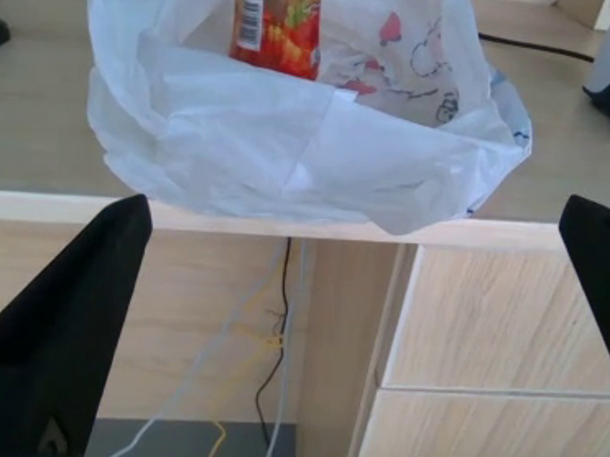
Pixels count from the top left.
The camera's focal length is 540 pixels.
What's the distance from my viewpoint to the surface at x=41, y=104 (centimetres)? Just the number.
33.5

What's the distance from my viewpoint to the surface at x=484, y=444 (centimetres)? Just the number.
43.3

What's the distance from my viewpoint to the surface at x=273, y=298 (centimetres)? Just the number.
88.4

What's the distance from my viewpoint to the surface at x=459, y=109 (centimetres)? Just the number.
32.3

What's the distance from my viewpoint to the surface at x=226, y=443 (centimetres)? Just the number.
104.7

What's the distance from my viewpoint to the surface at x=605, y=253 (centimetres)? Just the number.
11.0

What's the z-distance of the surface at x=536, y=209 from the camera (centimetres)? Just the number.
31.0

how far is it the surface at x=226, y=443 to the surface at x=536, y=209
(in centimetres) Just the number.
90.4

